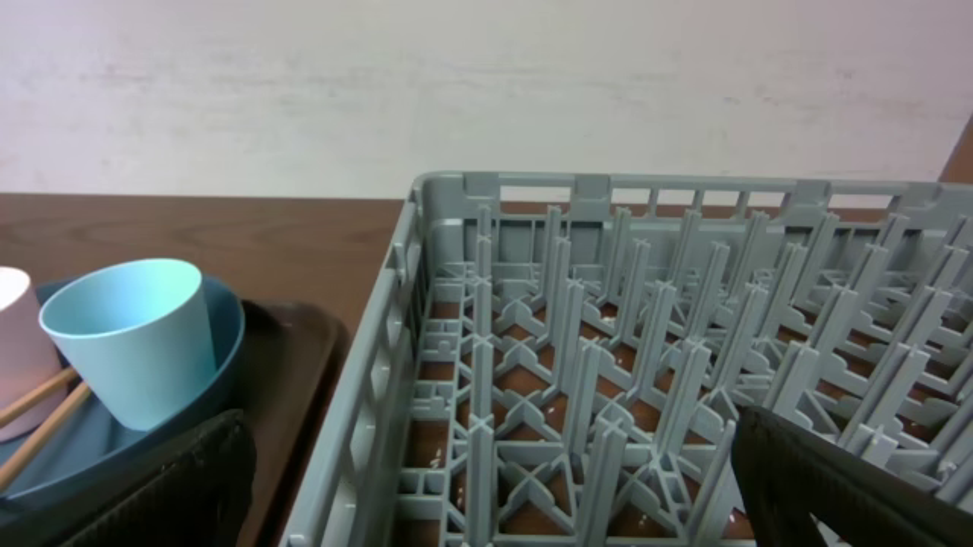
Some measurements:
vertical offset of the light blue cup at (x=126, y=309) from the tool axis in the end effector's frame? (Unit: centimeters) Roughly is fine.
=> 7cm down
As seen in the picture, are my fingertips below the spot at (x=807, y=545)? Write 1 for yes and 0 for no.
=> 0
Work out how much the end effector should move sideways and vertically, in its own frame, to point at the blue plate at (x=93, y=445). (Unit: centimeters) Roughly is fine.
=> 23cm to the left, 14cm down
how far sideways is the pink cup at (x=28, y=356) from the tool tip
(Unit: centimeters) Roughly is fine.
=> 26cm to the left
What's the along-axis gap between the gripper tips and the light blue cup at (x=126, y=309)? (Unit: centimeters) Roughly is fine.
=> 19cm
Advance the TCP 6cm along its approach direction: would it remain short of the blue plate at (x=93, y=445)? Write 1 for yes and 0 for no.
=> 1
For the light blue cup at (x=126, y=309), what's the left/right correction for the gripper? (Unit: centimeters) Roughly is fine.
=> 22cm to the left
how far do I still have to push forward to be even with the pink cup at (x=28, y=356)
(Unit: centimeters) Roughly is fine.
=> 16cm
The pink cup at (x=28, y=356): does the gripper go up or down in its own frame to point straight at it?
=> down
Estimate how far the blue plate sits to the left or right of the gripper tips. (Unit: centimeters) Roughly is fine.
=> 23cm to the left
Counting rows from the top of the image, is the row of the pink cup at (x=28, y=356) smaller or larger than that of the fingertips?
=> smaller
